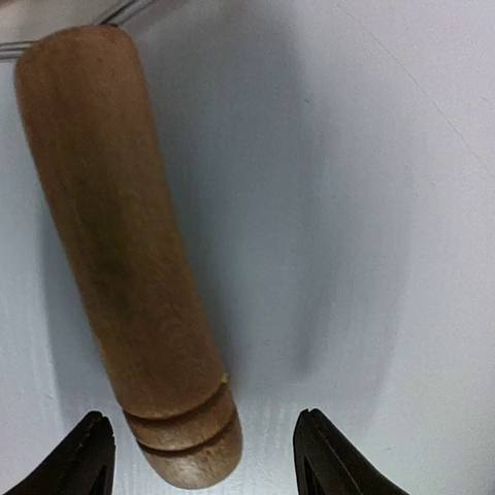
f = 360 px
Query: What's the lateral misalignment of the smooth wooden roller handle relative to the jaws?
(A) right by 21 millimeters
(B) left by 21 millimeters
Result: B
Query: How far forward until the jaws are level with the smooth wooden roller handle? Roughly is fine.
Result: 7 millimeters
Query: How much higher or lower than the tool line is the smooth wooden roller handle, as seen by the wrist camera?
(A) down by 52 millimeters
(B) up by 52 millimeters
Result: B
